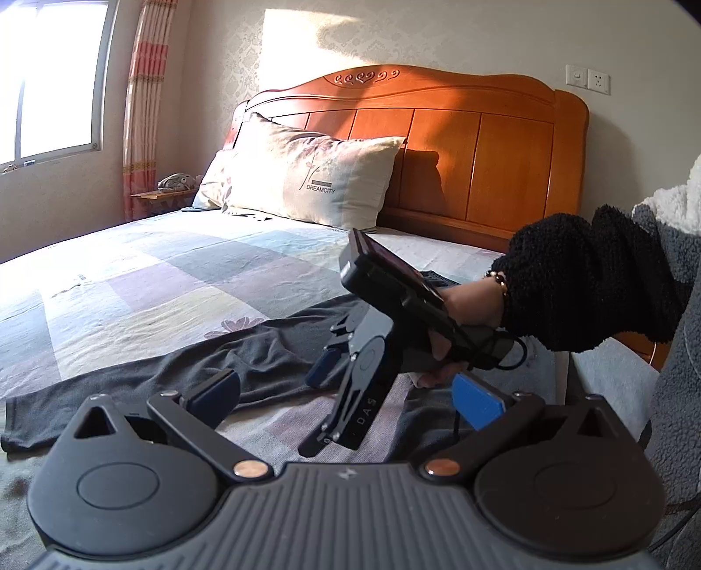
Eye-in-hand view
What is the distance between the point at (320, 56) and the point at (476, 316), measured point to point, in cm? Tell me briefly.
The real-world distance between the point at (320, 56) and the point at (476, 316) is approximately 162.1 cm.
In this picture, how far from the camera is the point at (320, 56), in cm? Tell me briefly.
The point at (320, 56) sits 131.3 cm from the camera.
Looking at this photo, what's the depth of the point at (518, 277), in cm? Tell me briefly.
In camera coordinates, the point at (518, 277) has a depth of 27.3 cm.
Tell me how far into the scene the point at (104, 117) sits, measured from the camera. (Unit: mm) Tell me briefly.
The point at (104, 117) appears at a camera distance of 1591 mm.
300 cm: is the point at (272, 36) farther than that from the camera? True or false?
false
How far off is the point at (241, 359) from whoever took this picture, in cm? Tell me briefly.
Relative to the camera, the point at (241, 359) sits at a depth of 42.0 cm.
